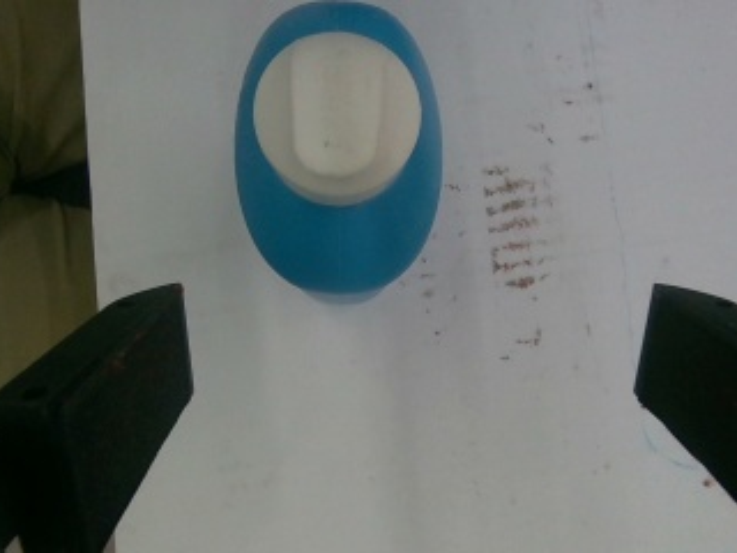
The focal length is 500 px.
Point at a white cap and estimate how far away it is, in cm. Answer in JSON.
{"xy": [337, 97], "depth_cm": 9.0}
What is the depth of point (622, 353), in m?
0.29
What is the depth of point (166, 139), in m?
0.28
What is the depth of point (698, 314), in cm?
8.1
